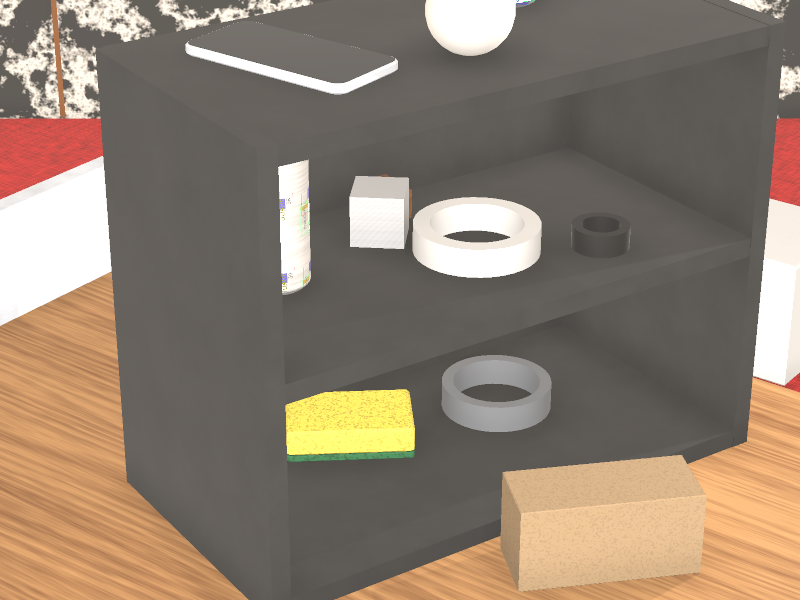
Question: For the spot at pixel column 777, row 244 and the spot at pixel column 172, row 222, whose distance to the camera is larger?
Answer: spot at pixel column 777, row 244

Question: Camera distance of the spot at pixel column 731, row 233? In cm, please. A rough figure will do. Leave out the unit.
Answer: 158

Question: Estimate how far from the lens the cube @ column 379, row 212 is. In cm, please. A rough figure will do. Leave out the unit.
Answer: 154

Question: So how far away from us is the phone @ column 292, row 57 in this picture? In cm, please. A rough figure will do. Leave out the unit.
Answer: 140

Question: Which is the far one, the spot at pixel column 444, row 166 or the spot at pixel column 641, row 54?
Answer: spot at pixel column 444, row 166

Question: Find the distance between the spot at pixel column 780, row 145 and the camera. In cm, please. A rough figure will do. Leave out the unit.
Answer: 401

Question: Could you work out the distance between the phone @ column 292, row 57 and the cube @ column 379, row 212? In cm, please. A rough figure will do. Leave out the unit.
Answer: 19

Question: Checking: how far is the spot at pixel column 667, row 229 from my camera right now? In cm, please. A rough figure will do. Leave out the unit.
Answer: 159

